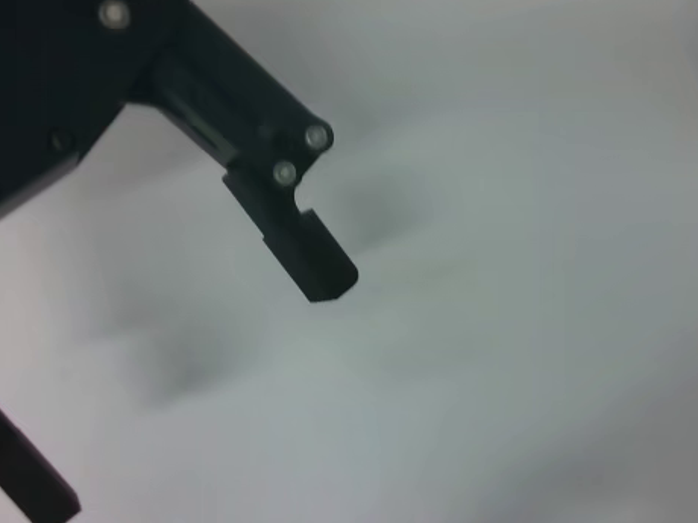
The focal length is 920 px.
Can you tell how far point 213,329 is from the camera?
24.3cm
dist point 630,246 to point 691,250?
1.5cm
I want to know how far point 213,329 is from point 58,331.
4.1cm
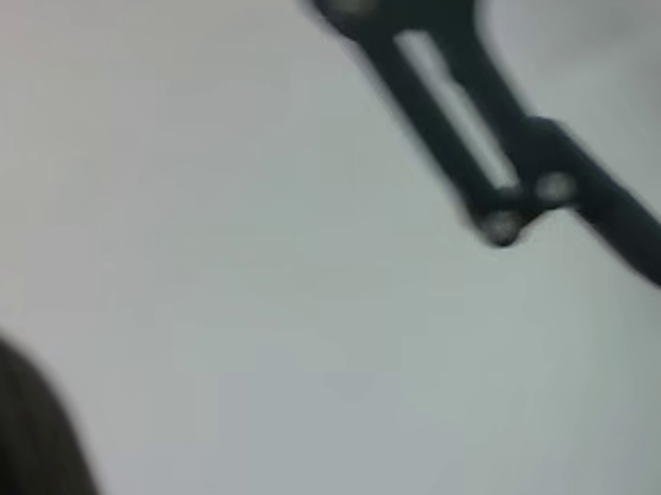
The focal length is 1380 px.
Can you tell how far point 174,245 is from the camera?
33.3cm
dist point 491,439 to point 643,10?
10.1cm
I want to know how far point 174,245 is from point 192,304.
1.5cm
